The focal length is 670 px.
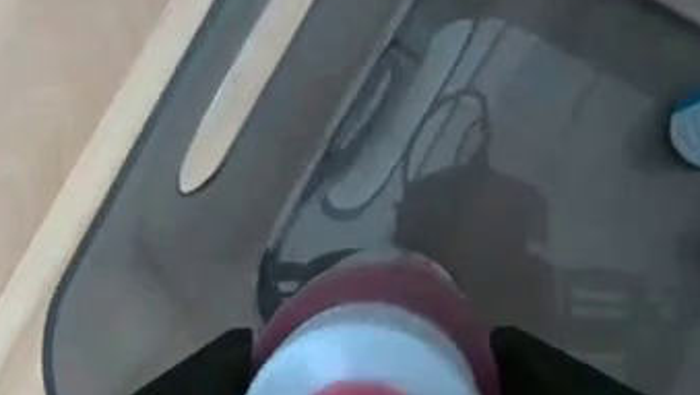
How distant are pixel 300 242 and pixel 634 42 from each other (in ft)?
0.307

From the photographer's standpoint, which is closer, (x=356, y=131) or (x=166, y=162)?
(x=166, y=162)

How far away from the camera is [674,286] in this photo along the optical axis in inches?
6.37

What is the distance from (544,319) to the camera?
16.5 cm

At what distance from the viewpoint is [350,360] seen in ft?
0.220

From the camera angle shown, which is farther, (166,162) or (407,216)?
(407,216)

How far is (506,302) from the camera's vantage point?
0.166m

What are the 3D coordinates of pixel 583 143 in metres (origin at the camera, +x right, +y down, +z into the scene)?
(0.056, -0.013, 0.165)

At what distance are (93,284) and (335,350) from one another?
0.047 meters

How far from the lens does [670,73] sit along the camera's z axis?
164 mm

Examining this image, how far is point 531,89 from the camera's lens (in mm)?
166

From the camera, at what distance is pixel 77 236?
0.582 feet

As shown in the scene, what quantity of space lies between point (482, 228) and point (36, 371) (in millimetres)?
127

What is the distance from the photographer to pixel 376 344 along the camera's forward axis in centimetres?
6.7

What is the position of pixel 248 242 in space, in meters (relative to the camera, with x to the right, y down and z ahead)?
(-0.026, 0.012, 0.172)

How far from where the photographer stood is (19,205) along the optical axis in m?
0.179

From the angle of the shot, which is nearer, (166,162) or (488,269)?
(166,162)

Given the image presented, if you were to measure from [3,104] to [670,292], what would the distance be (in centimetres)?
17.9

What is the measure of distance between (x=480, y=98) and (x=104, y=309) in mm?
106

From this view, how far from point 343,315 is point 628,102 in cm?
11.9

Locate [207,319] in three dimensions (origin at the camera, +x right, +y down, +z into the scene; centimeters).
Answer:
(-3.8, 3.2, 17.3)
